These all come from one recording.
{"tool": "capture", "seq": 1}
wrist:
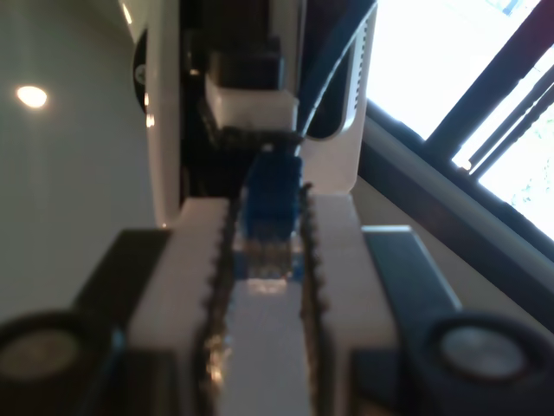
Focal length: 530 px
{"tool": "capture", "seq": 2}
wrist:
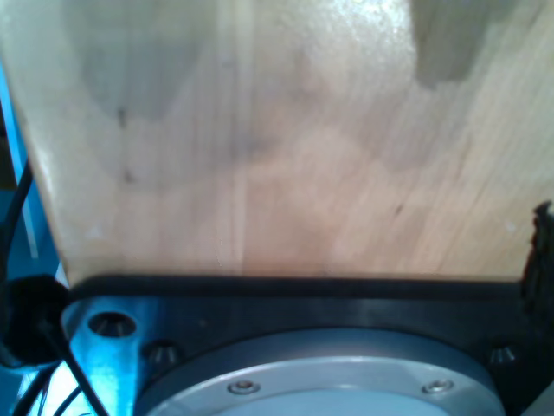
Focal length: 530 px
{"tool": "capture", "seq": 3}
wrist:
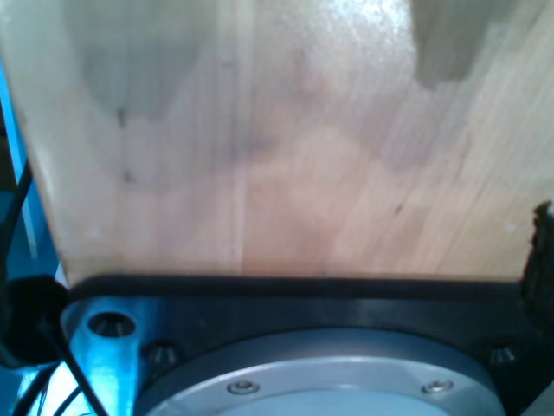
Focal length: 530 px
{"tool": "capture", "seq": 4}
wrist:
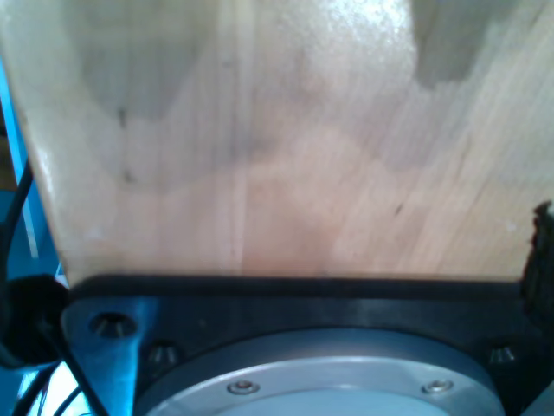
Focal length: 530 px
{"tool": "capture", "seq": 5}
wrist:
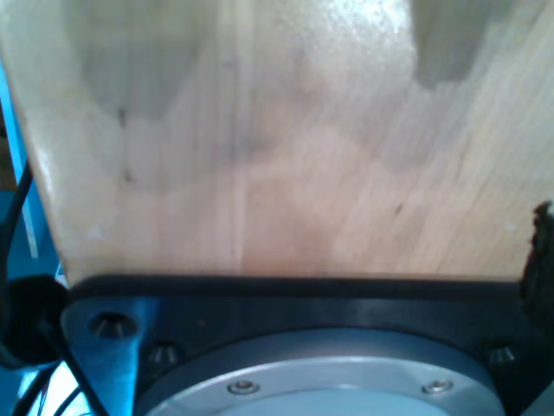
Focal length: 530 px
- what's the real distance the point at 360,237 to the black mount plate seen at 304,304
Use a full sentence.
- Measured point to point, the point at 360,237 and the black mount plate seen at 304,304 are 2 centimetres apart.
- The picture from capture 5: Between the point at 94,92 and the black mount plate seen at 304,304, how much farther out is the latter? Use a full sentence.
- The black mount plate seen at 304,304 is farther from the camera than the point at 94,92 by 4 centimetres.
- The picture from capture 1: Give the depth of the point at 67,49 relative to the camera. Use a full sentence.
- The camera sees the point at 67,49 at a depth of 218 centimetres.
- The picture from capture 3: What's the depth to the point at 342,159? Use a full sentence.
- The distance from the camera to the point at 342,159 comes out to 11 centimetres.
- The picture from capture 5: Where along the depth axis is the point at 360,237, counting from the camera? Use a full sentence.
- The image puts the point at 360,237 at a depth of 13 centimetres.
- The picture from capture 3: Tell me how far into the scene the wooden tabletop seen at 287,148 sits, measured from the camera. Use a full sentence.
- The wooden tabletop seen at 287,148 appears at a camera distance of 11 centimetres.
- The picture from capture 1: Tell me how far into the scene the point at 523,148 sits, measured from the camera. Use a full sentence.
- The depth of the point at 523,148 is 227 centimetres.
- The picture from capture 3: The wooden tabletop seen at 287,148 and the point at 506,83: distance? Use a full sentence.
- The straight-line distance between the wooden tabletop seen at 287,148 and the point at 506,83 is 4 centimetres.
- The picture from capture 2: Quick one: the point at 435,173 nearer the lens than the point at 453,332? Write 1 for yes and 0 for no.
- 1
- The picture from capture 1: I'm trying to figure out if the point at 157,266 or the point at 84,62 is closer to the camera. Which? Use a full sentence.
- Looking at the point at 157,266 and the point at 84,62, the camera sits closer to the point at 157,266.
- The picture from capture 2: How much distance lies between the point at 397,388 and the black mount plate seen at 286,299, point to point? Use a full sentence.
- The distance from the point at 397,388 to the black mount plate seen at 286,299 is 4 centimetres.
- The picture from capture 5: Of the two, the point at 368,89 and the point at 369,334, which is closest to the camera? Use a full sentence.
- Of the point at 369,334 and the point at 368,89, the one nearer the lens is the point at 368,89.
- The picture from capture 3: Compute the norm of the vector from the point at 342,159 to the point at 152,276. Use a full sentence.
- Measured in 3D, the distance from the point at 342,159 to the point at 152,276 is 6 centimetres.
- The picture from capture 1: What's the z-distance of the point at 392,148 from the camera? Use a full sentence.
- The distance from the camera to the point at 392,148 comes out to 196 centimetres.
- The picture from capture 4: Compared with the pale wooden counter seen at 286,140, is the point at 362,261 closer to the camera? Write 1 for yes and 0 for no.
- 0
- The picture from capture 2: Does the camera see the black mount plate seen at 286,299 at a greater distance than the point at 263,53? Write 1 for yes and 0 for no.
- 1
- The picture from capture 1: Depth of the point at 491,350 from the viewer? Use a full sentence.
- The distance from the camera to the point at 491,350 is 7 centimetres.
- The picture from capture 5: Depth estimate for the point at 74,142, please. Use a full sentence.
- The point at 74,142 is at a depth of 10 centimetres.
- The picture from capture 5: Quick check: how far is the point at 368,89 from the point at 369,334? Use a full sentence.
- The vector from the point at 368,89 to the point at 369,334 has a length of 7 centimetres.
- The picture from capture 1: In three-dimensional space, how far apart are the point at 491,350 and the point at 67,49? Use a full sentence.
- The distance from the point at 491,350 to the point at 67,49 is 238 centimetres.
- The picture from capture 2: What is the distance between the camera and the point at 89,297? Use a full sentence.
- The depth of the point at 89,297 is 13 centimetres.
